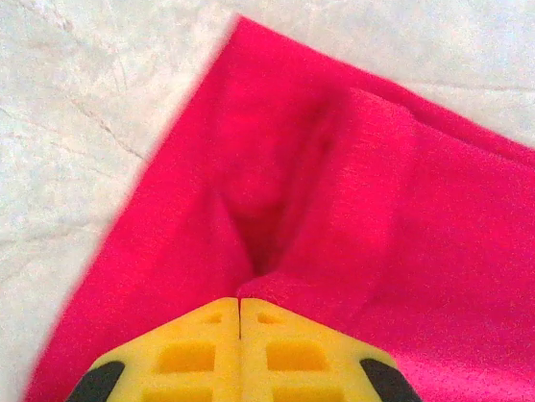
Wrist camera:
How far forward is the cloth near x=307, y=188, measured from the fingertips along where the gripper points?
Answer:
About 48 millimetres, forward only.
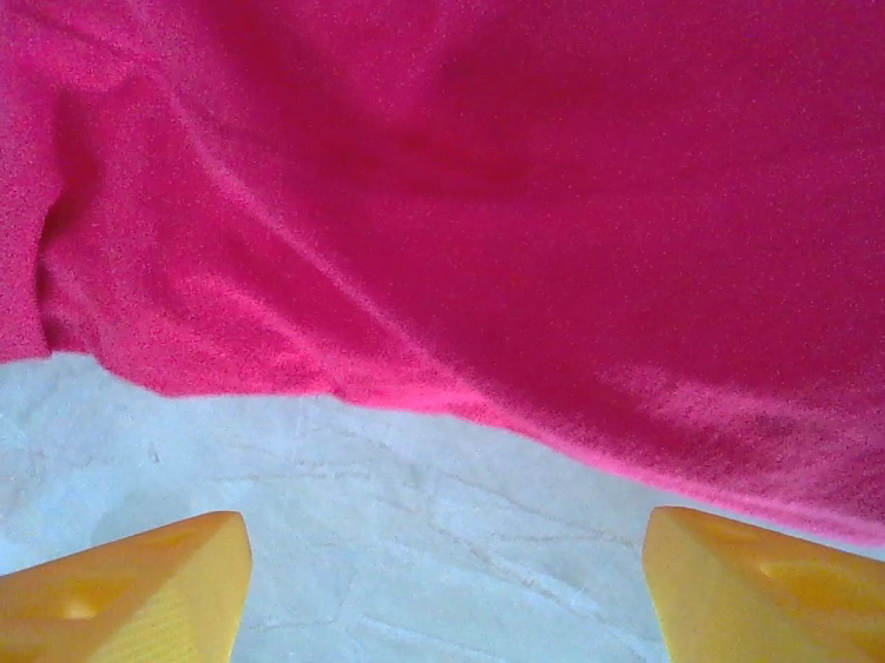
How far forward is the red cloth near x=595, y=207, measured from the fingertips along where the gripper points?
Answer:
About 35 millimetres, forward only.
